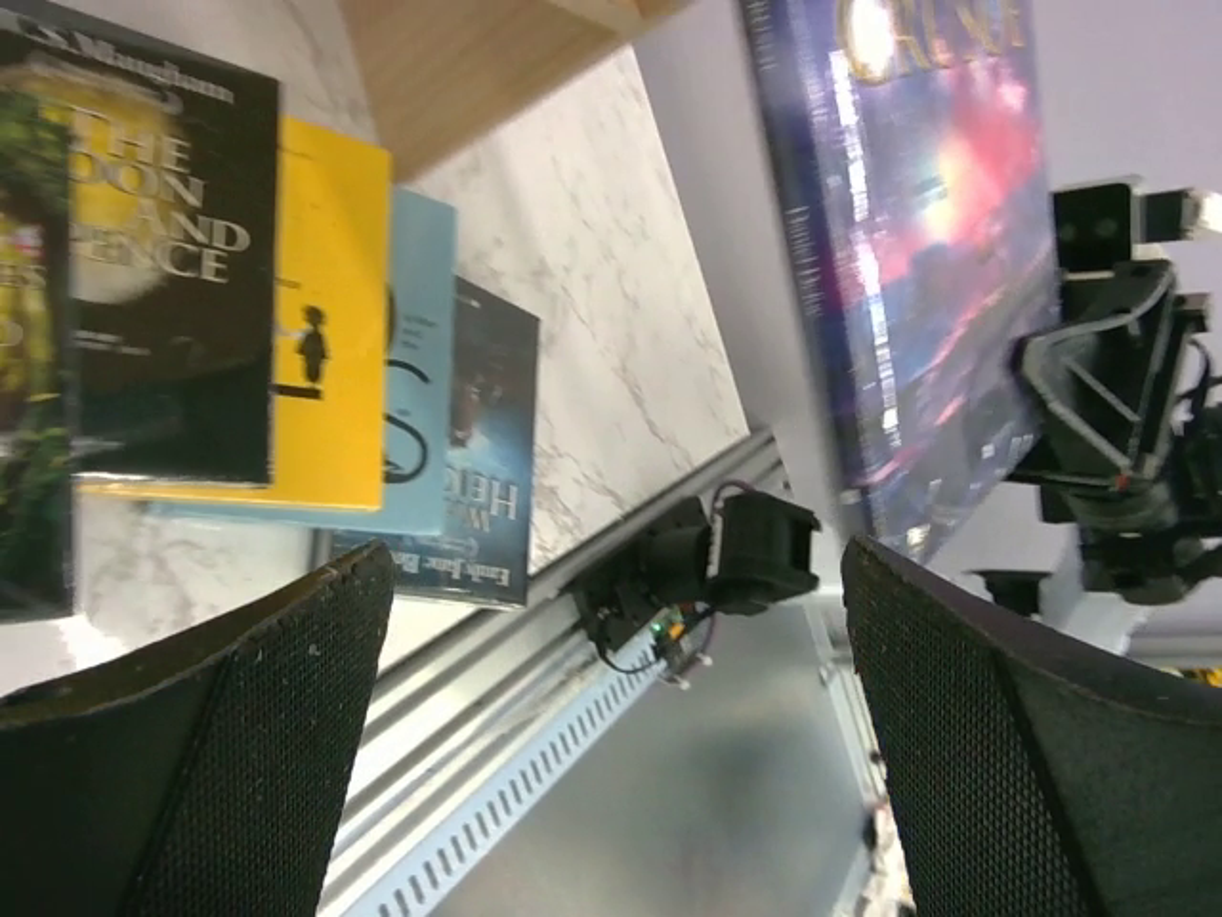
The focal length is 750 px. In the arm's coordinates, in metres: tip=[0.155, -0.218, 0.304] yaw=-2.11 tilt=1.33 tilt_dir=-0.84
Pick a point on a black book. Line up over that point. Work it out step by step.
Black book: pixel (176, 128)
Going straight down, the gripper lands at: (99, 636)
Gap right in the image ≈ -0.026 m (measured in the arm's xy plane; from this camera angle, the point appears right of the landing spot)
Gap up in the image ≈ 0.231 m
Image right, in the arm's axes = (cos(yaw), sin(yaw)) = (cos(-2.11), sin(-2.11)) = (-0.513, -0.858)
Image up, in the arm's axes = (-sin(yaw), cos(yaw)) = (0.858, -0.513)
Move = gap right × image right + gap up × image up = -0.026 × (-0.513, -0.858) + 0.231 × (0.858, -0.513) = (0.212, -0.096) m
Goal = tip + move = (0.155, -0.218) + (0.212, -0.096) = (0.367, -0.314) m
Distance to move = √(0.212² + (-0.096)²) = 0.233 m
Already lined up (within 0.02 m)? 0.233 ≥ 0.02, so no
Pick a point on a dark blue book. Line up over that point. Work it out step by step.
Dark blue book: pixel (478, 562)
Going straight down, the gripper lands at: (99, 636)
Gap right in the image ≈ 0.196 m
Gap up in the image ≈ 0.058 m
Image right, in the arm's axes = (cos(yaw), sin(yaw)) = (cos(-2.11), sin(-2.11)) = (-0.513, -0.858)
Image up, in the arm's axes = (-sin(yaw), cos(yaw)) = (0.858, -0.513)
Move = gap right × image right + gap up × image up = 0.196 × (-0.513, -0.858) + 0.058 × (0.858, -0.513) = (-0.051, -0.198) m
Goal = tip + move = (0.155, -0.218) + (-0.051, -0.198) = (0.104, -0.416) m
Distance to move = √((-0.051)² + (-0.198)²) = 0.204 m
Already lined up (within 0.02 m)? 0.204 ≥ 0.02, so no
